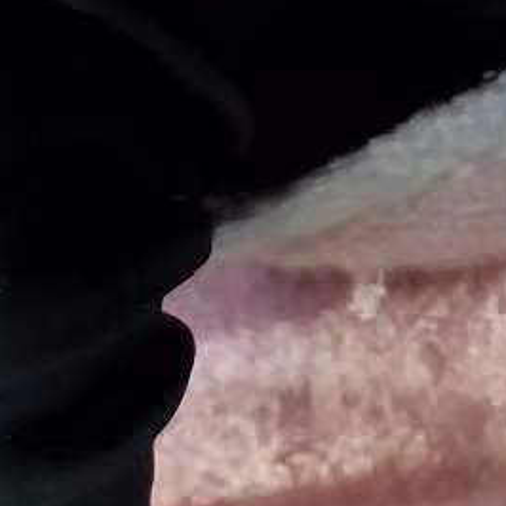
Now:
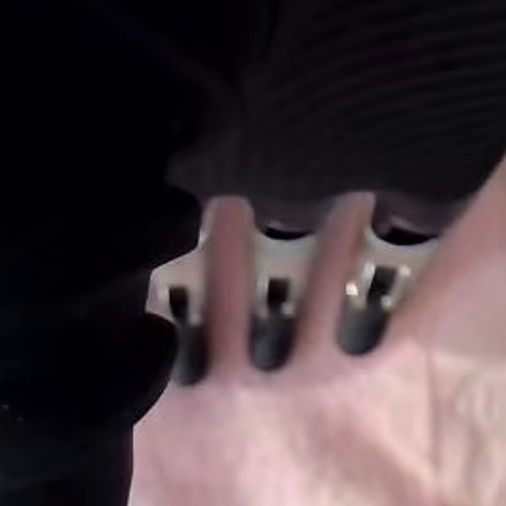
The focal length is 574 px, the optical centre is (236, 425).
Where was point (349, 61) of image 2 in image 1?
on the gripper
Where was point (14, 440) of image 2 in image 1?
on the gripper
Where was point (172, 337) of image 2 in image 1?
on the gripper
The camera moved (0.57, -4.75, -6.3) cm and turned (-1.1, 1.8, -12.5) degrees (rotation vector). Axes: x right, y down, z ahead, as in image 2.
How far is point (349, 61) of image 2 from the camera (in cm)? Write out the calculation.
In image 1: it moves with the camera, so can't triangulate
Depth: about 6.1 cm
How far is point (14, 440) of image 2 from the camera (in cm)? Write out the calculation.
In image 1: it moves with the camera, so can't triangulate
Depth: about 6.5 cm
